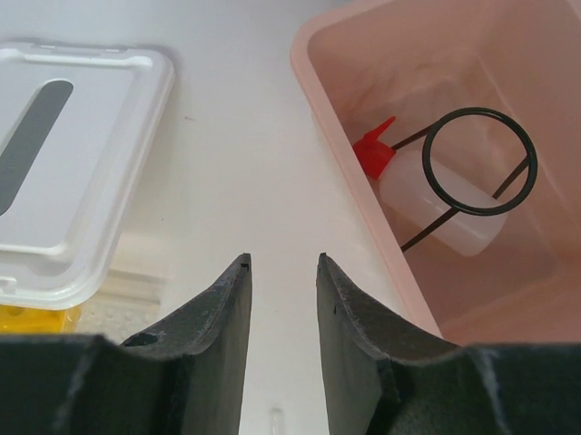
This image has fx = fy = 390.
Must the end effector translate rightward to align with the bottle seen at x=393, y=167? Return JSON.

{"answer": true}

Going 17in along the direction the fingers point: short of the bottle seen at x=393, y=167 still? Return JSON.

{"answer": false}

